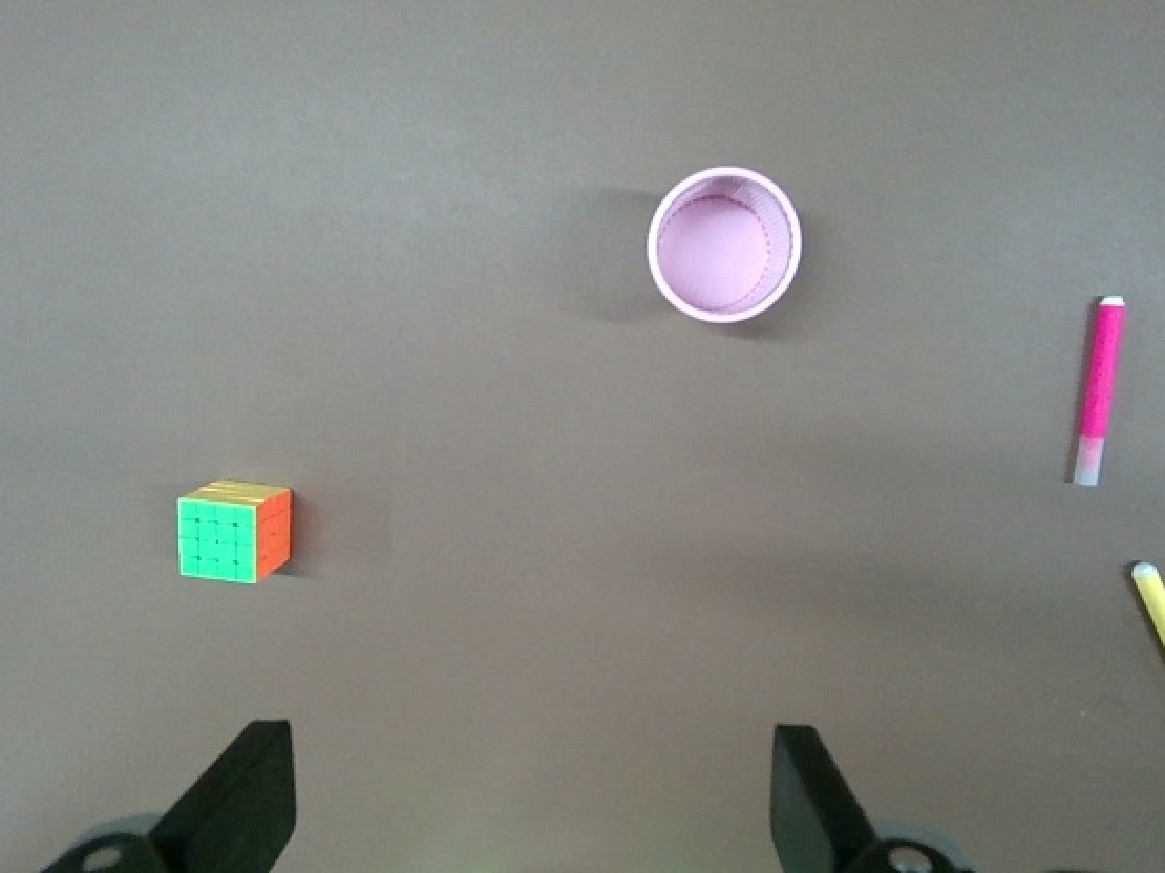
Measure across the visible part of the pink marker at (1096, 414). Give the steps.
Physical span ≈ 13.3 cm
Edges: (1086, 486), (1113, 297)
Span in the image = √((1113 − 1086)² + (486 − 297)²) = 191 px
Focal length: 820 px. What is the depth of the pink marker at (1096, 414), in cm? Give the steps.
Distance = focal length × physical span / span in the image = 820 × 13.3 / 191 = 57.1 cm
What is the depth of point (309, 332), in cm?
61.4
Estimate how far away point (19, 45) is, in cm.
58.8
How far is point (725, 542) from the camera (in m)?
0.62
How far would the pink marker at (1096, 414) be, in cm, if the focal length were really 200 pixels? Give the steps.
Distance = focal length × physical span / span in the image = 200 × 13.3 / 191 = 13.9 cm
